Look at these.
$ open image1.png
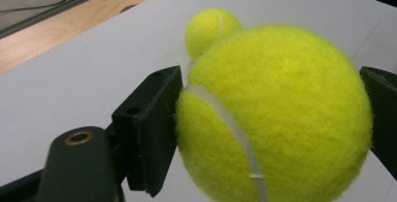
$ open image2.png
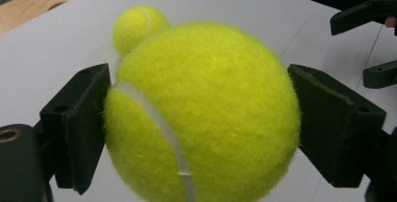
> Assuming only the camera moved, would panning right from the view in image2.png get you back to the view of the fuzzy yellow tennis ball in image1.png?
No
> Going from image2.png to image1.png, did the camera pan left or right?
Left
